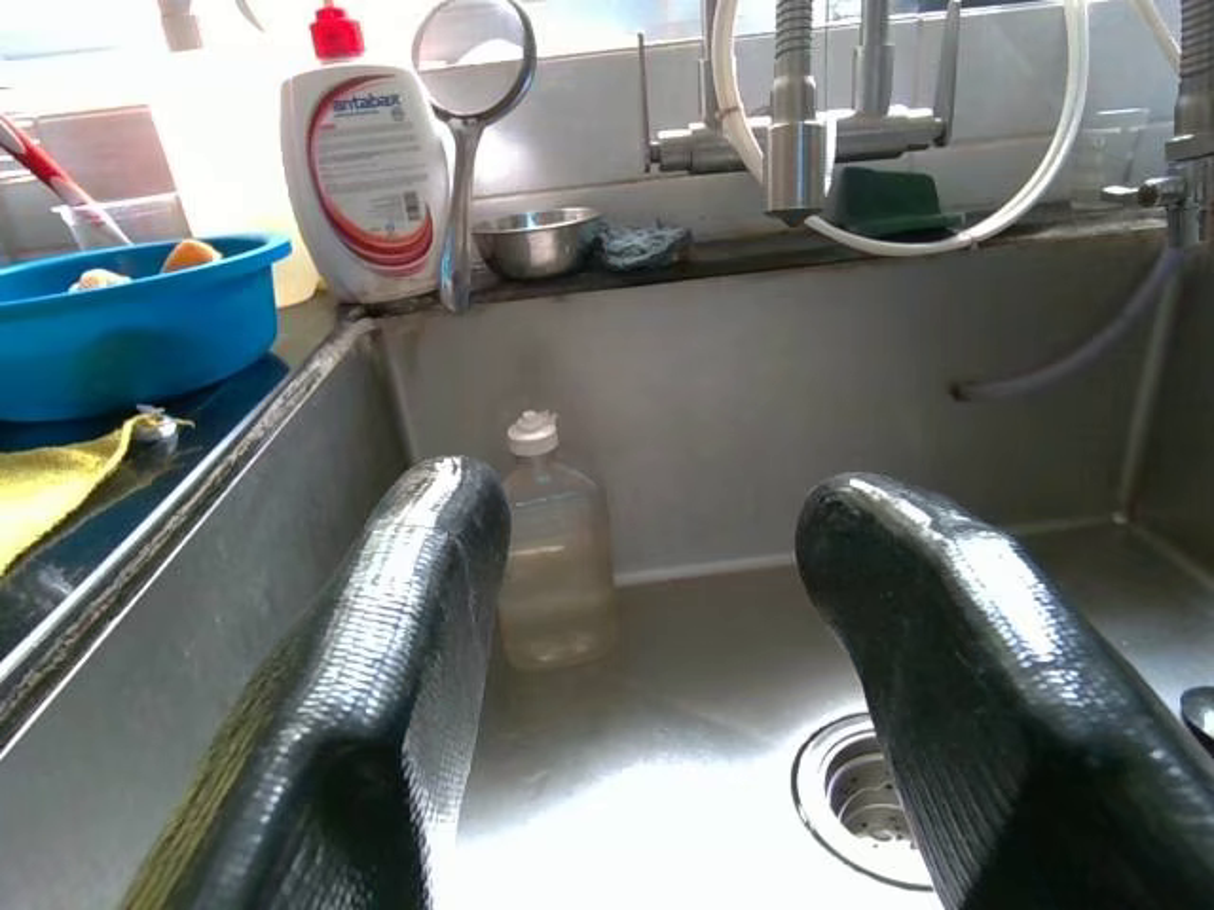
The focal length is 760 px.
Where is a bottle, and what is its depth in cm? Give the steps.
Location: (551, 558)
Endpoints: (556, 416), (556, 666)
Size in pixels = 666 − 416 = 250 px
Physical size ≈ 17.0 cm
Depth = focal length × physical size ÷ size in pixels = 760 × 17.0 ÷ 250 = 51.7 cm
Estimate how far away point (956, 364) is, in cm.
52.8
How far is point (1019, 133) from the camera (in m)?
0.519
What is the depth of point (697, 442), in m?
0.540
